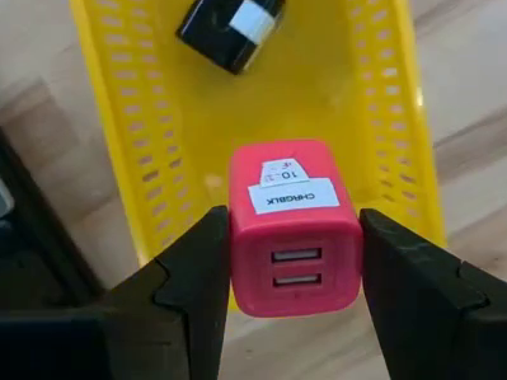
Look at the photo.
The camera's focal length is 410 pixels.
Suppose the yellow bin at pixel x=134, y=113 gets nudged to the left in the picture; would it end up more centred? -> no
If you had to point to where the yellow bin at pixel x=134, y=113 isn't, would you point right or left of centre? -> right
